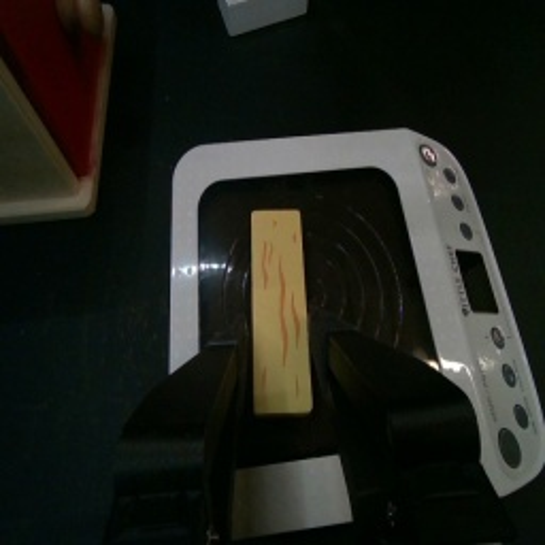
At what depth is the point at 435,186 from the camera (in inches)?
7.44

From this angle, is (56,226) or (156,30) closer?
(56,226)

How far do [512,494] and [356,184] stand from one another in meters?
0.14

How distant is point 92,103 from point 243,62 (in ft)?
0.37

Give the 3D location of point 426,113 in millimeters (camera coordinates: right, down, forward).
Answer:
(113, -90, 245)

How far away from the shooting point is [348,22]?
10.80 inches

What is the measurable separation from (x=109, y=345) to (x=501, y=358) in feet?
0.68

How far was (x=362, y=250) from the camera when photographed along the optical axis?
17.6cm

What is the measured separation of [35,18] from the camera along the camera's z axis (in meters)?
0.17

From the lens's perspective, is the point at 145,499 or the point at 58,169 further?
the point at 58,169

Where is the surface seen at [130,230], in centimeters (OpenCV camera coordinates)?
(-9.1, -2.1, 21.2)

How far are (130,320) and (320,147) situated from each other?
0.439ft

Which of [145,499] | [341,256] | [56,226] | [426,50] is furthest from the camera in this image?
[426,50]

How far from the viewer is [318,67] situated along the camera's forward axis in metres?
0.26

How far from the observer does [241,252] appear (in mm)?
177

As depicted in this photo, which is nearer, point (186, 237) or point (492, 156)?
point (186, 237)

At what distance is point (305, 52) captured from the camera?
26.3 cm

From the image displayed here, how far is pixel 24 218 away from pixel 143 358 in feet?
0.35

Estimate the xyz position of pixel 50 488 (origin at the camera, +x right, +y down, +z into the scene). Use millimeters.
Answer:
(-113, 81, 166)

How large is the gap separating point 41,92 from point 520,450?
26.6cm

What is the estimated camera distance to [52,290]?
0.653 feet

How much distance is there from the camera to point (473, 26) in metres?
0.28

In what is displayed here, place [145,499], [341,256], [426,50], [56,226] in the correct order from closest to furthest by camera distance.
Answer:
[145,499]
[341,256]
[56,226]
[426,50]
